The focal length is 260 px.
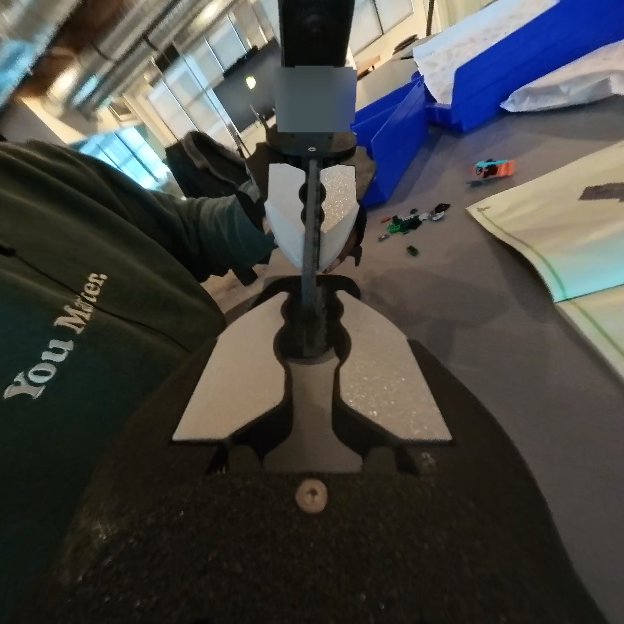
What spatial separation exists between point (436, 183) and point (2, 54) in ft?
14.79

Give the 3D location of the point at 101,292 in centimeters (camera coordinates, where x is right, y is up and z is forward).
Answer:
(-18.2, 1.7, 22.7)

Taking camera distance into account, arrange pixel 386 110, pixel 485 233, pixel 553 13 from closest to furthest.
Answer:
pixel 485 233 → pixel 553 13 → pixel 386 110

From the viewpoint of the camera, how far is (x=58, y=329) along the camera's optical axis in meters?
0.18

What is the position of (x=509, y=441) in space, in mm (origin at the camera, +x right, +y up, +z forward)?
(47, -31, 63)

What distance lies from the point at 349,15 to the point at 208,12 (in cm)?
681.0

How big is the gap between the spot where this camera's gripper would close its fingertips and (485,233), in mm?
257

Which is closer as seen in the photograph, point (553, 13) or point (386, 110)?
point (553, 13)

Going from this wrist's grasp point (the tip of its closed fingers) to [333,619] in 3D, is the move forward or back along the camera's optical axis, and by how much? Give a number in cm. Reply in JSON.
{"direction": "back", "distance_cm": 10.7}

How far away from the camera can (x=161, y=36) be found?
4.17 meters

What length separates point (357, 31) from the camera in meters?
4.66

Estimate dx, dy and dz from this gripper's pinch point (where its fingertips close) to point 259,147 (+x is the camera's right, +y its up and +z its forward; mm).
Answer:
(-41, 120, 60)

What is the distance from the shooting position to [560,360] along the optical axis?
17.8 cm

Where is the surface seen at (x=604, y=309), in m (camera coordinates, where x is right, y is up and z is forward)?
(0.203, 0.001, 0.181)

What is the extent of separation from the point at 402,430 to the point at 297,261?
113 millimetres

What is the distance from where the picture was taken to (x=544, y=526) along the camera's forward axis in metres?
0.05

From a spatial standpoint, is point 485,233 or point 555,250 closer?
point 555,250

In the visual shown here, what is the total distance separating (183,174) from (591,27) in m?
1.27

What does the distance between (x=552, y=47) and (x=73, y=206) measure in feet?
2.34

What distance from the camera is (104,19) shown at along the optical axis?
11.792 feet

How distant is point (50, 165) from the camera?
269 mm

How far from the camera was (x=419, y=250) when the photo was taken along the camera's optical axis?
0.33 metres

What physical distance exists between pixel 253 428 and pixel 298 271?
40.7cm

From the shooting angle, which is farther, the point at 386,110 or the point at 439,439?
the point at 386,110

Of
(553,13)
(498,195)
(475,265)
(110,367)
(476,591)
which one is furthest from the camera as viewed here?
(553,13)

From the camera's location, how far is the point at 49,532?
0.476ft

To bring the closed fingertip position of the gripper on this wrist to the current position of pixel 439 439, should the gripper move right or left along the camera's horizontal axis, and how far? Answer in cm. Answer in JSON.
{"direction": "right", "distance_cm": 3.0}
